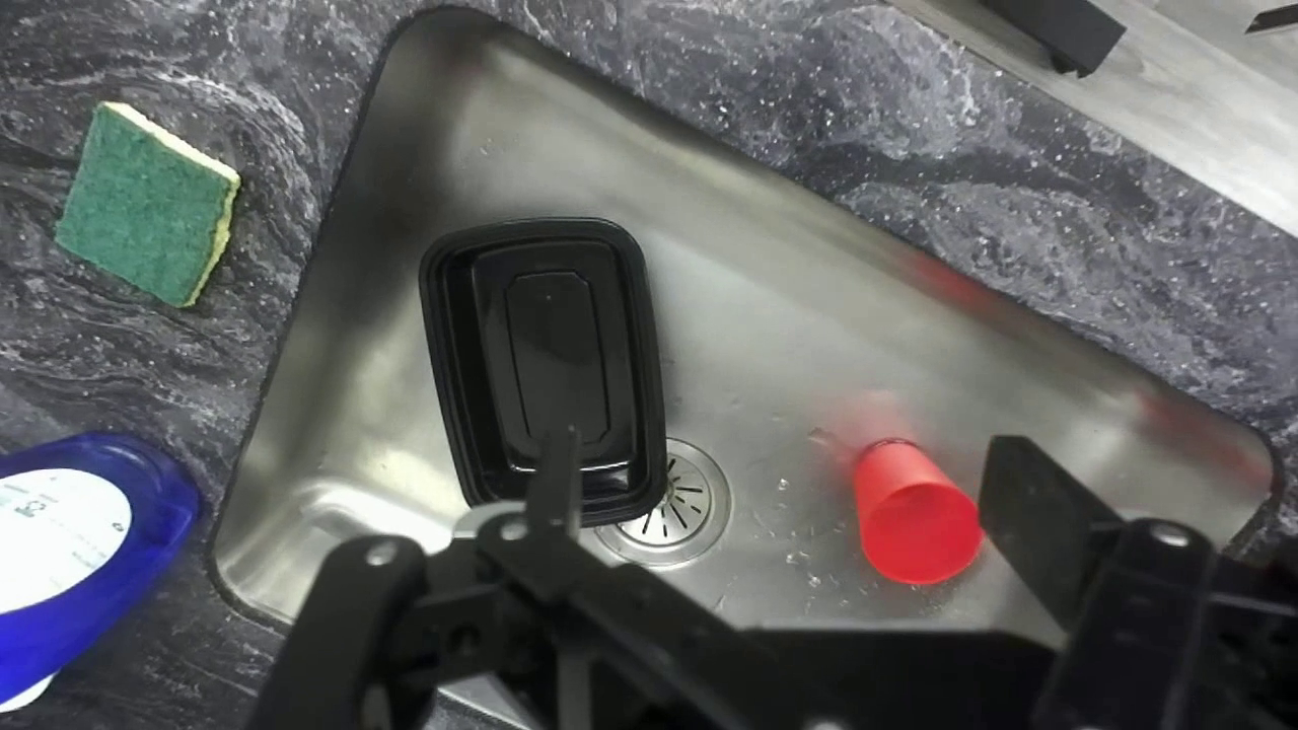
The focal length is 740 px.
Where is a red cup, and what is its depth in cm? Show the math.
Location: (921, 533)
Opposite edges: (908, 442), (928, 583)
Size in pixels = sqrt((928 - 908)**2 + (583 - 442)**2) = 142 px
Real size ~ 9.9 cm
Distance from the camera = focal length * real size / size in pixels = 740 * 9.9 / 142 = 51.6 cm
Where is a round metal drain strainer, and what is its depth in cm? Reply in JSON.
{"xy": [660, 538], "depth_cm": 60.6}
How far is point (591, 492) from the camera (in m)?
0.557
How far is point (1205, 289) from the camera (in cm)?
36.5
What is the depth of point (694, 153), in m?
0.486
